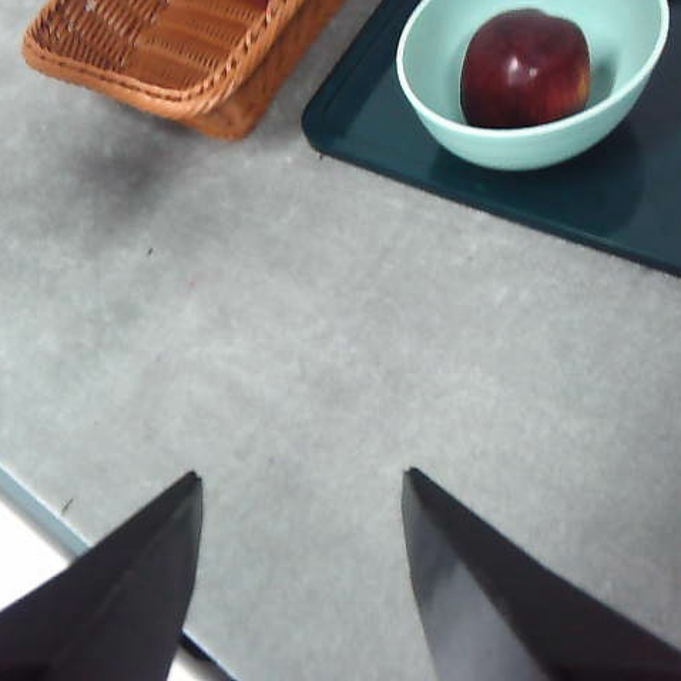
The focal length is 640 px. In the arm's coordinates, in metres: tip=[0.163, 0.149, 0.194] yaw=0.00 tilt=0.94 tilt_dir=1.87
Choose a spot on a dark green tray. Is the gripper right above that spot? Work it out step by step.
Dark green tray: pixel (653, 197)
Going straight down, the gripper lands at: (457, 604)
Offset right in the picture ≈ 0.114 m
Offset up in the picture ≈ 0.177 m
Picture right, in the arm's axes = (cos(yaw), sin(yaw)) = (cos(0.00), sin(0.00)) = (1.000, 0.000)
Picture up, in the arm's axes = (-sin(yaw), cos(yaw)) = (0.000, 1.000)
Move = offset right * picture right + offset up * picture up = 0.114 * (1.000, 0.000) + 0.177 * (0.000, 1.000) = (0.114, 0.177) m
Goal = tip + move = (0.163, 0.149) + (0.114, 0.177) = (0.277, 0.326) m
Length of the move = sqrt(0.114^2 + 0.177^2) = 0.211 m
Lined up (within 0.02 m)? 0.211 >= 0.02, so no
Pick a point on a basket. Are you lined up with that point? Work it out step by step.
Basket: pixel (212, 39)
Going straight down, the gripper lands at: (457, 604)
Offset right in the picture ≈ -0.123 m
Offset up in the picture ≈ 0.373 m
Picture right, in the arm's axes = (cos(yaw), sin(yaw)) = (cos(0.00), sin(0.00)) = (1.000, 0.000)
Picture up, in the arm's axes = (-sin(yaw), cos(yaw)) = (0.000, 1.000)
Move = offset right * picture right + offset up * picture up = -0.123 * (1.000, 0.000) + 0.373 * (0.000, 1.000) = (-0.123, 0.373) m
Goal = tip + move = (0.163, 0.149) + (-0.123, 0.373) = (0.040, 0.522) m
Length of the move = sqrt((-0.123)^2 + 0.373^2) = 0.393 m
Lined up (within 0.02 m)? 0.393 >= 0.02, so no
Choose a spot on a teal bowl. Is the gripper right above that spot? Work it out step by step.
Teal bowl: pixel (624, 29)
Going straight down, the gripper lands at: (457, 604)
Offset right in the picture ≈ 0.116 m
Offset up in the picture ≈ 0.251 m
Picture right, in the arm's axes = (cos(yaw), sin(yaw)) = (cos(0.00), sin(0.00)) = (1.000, 0.000)
Picture up, in the arm's axes = (-sin(yaw), cos(yaw)) = (0.000, 1.000)
Move = offset right * picture right + offset up * picture up = 0.116 * (1.000, 0.000) + 0.251 * (0.000, 1.000) = (0.116, 0.251) m
Goal = tip + move = (0.163, 0.149) + (0.116, 0.251) = (0.279, 0.400) m
Length of the move = sqrt(0.116^2 + 0.251^2) = 0.277 m
Lined up (within 0.02 m)? 0.277 >= 0.02, so no
